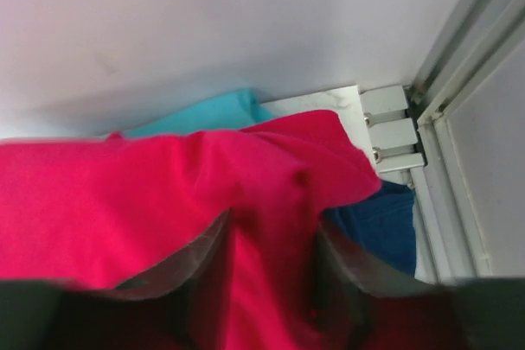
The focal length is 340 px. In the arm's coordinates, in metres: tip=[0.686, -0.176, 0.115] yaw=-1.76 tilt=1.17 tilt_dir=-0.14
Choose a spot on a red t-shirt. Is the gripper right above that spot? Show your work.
Red t-shirt: pixel (130, 207)
Spot straight below the gripper: (270, 219)
Gap right in the image ≈ -0.075 m
Gap up in the image ≈ 0.010 m
Image right, in the arm's axes = (cos(yaw), sin(yaw)) = (cos(-1.76), sin(-1.76)) = (-0.188, -0.982)
Image up, in the arm's axes = (-sin(yaw), cos(yaw)) = (0.982, -0.188)
Move = gap right × image right + gap up × image up = -0.075 × (-0.188, -0.982) + 0.010 × (0.982, -0.188) = (0.024, 0.072) m
Target = tip + move = (0.686, -0.176) + (0.024, 0.072) = (0.710, -0.104) m
Length of the move = √(0.024² + 0.072²) = 0.076 m
Lined up (within 0.02 m)? 0.076 ≥ 0.02, so no
